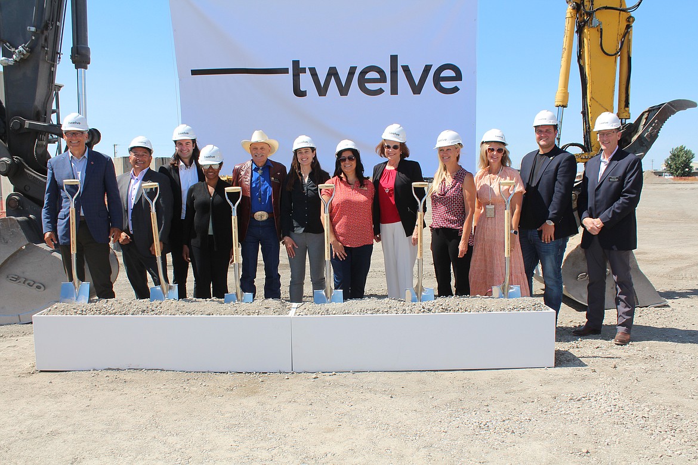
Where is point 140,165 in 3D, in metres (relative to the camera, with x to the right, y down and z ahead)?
(-1.61, -0.52, 4.18)

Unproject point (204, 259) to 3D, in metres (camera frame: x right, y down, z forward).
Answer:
(-1.11, 0.21, 4.16)

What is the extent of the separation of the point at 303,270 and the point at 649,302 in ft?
11.0

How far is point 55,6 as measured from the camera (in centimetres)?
525

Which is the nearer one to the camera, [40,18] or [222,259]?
[222,259]

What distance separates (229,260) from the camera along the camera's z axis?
4.37 meters

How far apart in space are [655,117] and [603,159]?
1.70 meters

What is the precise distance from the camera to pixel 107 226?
4.16 meters

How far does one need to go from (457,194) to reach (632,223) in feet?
4.13

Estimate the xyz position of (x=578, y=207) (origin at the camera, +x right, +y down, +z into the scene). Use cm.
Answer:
(178, -19, 421)

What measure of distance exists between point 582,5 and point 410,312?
3.89 m

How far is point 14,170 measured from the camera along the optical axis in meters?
5.20

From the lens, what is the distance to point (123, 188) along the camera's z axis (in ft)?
14.7

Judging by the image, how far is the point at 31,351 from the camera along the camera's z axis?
13.2 feet

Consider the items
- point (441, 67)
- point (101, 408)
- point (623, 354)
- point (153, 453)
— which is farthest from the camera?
point (441, 67)

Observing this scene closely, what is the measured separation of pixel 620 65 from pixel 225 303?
179 inches

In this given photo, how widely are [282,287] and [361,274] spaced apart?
256cm

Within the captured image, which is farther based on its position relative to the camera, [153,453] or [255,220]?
[255,220]

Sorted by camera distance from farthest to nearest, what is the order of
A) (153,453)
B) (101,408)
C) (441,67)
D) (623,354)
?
(441,67)
(623,354)
(101,408)
(153,453)

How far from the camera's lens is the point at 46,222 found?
13.7 feet

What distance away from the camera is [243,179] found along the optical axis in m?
4.21

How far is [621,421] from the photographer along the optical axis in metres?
2.67

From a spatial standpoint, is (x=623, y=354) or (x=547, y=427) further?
(x=623, y=354)
